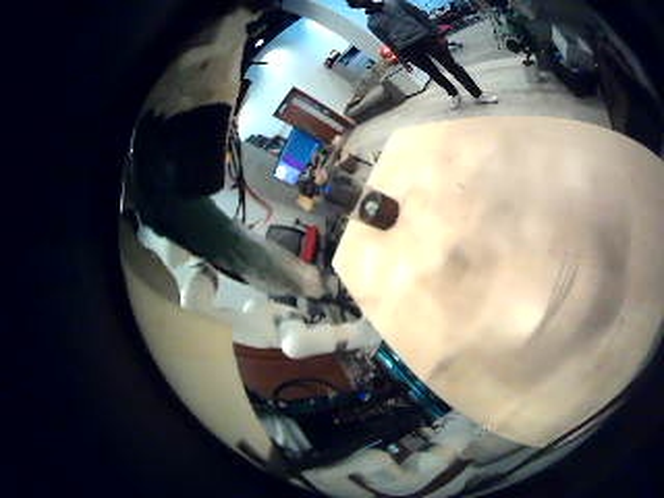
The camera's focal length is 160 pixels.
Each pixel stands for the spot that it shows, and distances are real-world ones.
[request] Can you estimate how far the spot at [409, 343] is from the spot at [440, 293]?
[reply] 6.5 inches
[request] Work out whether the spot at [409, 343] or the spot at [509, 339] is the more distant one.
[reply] The spot at [409, 343]
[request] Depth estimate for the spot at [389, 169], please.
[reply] 25.5 inches
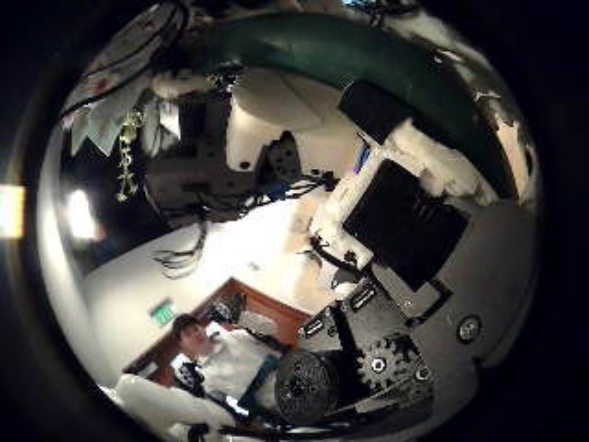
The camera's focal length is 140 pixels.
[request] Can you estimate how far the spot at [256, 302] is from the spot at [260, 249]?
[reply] 33.0 inches
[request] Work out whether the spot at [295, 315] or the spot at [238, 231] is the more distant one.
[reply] The spot at [238, 231]
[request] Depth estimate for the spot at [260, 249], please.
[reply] 82.9 inches
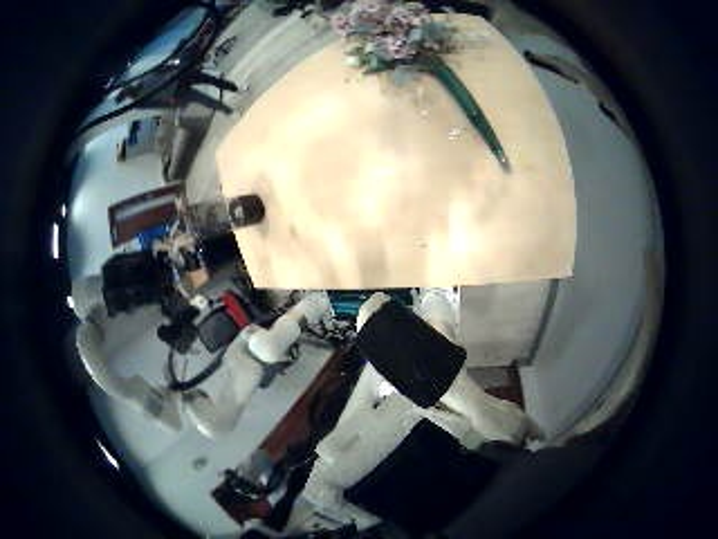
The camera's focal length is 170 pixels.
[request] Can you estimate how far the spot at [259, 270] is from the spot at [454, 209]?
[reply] 31.3 inches
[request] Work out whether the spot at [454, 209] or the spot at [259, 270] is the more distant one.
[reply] The spot at [259, 270]
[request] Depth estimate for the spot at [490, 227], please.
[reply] 11.6 inches
